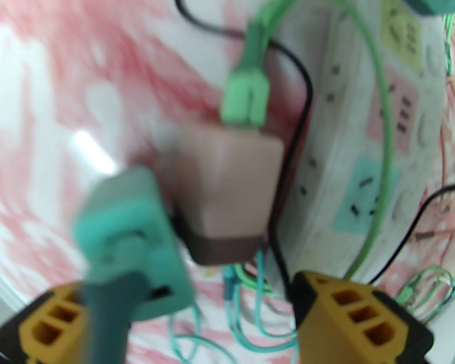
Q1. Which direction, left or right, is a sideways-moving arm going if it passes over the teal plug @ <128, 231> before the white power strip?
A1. Right.

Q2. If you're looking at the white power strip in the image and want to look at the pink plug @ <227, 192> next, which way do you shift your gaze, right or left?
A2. Left.

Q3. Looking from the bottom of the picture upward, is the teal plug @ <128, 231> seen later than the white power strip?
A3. No.

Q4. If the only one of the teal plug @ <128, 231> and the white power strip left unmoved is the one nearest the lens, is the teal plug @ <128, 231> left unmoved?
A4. Yes.

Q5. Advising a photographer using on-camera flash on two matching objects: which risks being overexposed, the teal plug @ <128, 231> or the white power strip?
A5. The teal plug.

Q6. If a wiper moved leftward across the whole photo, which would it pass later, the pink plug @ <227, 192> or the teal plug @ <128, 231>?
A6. The teal plug.

